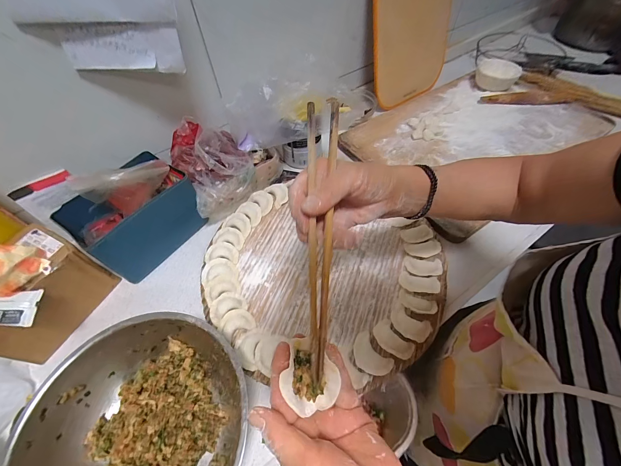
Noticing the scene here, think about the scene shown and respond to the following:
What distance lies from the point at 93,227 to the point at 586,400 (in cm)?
70.1

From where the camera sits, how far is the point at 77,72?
434mm

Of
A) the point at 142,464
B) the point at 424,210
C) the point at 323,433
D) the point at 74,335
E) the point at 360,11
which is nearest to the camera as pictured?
the point at 323,433

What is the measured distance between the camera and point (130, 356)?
0.419 meters

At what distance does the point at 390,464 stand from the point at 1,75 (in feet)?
2.178

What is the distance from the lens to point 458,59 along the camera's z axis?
39.87 inches

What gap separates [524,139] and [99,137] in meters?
0.940

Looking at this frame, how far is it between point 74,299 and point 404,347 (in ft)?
1.775

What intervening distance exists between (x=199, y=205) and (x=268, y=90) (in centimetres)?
25.0

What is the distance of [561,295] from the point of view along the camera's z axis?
0.742 ft

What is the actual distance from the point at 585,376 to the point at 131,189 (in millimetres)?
610

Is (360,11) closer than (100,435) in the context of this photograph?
No

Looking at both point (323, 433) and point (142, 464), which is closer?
point (323, 433)

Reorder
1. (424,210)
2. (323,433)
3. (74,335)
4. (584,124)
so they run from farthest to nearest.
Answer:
1. (584,124)
2. (74,335)
3. (424,210)
4. (323,433)

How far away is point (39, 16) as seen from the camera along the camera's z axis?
0.375m

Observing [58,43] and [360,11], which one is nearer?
[58,43]

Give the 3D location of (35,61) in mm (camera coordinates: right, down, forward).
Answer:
(-401, -251, 406)

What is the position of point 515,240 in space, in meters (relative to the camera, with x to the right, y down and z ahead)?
(0.402, 0.014, 0.544)

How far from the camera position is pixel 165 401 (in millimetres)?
388

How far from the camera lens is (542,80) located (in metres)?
0.835

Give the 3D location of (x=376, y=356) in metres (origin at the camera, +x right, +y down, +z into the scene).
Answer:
(0.098, 0.183, 0.413)

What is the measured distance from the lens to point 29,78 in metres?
0.416

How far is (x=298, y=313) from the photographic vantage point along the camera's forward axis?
46.6 cm
